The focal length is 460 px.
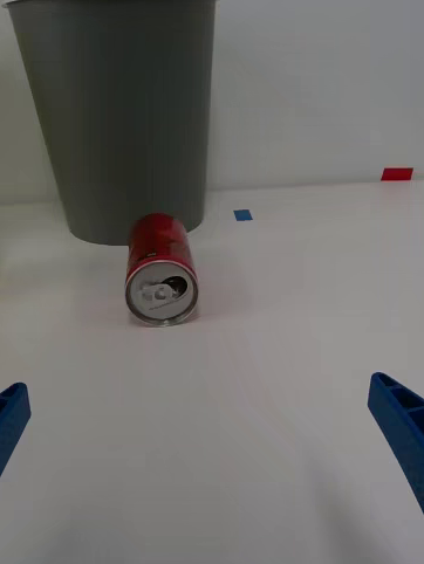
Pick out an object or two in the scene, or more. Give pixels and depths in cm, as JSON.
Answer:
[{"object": "red can", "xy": [163, 269], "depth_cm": 31.9}]

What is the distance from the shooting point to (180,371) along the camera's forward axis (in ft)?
0.96

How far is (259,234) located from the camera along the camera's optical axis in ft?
1.61

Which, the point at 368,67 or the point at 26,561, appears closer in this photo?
the point at 26,561

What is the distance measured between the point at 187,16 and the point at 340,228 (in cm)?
26.1

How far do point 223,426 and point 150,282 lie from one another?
11.6 centimetres

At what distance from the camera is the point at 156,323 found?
0.34 m

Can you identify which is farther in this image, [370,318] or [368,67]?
[368,67]

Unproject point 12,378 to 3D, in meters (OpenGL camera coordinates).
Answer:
(-0.125, -0.061, -0.287)

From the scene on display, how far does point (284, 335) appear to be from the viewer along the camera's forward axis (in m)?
0.33

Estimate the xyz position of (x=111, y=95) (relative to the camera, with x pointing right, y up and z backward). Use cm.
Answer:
(-8.8, 16.5, -39.4)

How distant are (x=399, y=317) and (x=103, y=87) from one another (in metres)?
0.31

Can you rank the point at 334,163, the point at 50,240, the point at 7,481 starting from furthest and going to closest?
the point at 334,163 → the point at 50,240 → the point at 7,481

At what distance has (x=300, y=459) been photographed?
23.1 cm

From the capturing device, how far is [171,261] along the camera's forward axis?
0.32 m

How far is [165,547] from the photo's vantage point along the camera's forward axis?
0.631 ft

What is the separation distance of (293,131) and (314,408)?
1.468 feet

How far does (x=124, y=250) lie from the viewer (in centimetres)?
46.1
